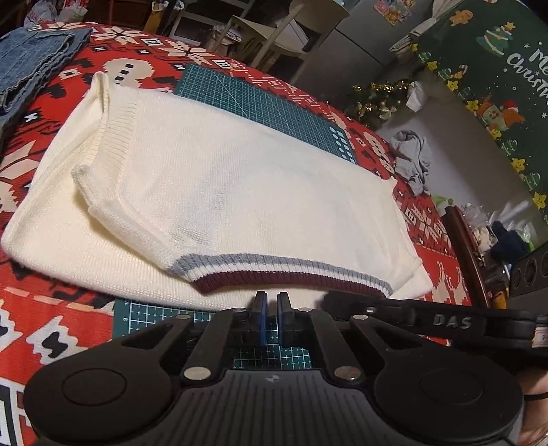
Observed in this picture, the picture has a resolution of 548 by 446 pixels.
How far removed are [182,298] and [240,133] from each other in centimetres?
16.8

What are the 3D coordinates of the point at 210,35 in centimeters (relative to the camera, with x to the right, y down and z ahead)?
(-42.6, -138.0, 127.3)

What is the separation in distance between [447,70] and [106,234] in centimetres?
157.8

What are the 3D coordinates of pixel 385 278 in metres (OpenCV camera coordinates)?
(0.118, 0.041, 0.250)

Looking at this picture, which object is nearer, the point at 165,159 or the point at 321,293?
the point at 165,159

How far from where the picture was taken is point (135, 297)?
12.9cm

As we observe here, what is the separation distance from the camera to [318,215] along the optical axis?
23.9cm

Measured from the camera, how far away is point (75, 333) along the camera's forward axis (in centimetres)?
10.3

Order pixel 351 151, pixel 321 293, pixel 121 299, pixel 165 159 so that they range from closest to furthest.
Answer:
pixel 121 299 → pixel 165 159 → pixel 321 293 → pixel 351 151

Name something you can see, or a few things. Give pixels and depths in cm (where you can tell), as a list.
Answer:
- red patterned tablecloth [45, 309]
- white knit sweater [219, 192]: 18.6 cm
- green cutting mat [154, 316]
- maroon rib [291, 274]: 18.7 cm

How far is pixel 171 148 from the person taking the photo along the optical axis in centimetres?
17.8

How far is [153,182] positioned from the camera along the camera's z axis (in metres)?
0.16

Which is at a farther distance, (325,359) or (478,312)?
(478,312)

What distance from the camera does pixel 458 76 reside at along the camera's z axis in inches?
33.66

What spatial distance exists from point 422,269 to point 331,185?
184mm

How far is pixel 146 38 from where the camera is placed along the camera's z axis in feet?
0.92

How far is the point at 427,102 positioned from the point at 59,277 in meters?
1.75

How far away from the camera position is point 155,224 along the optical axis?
0.15m
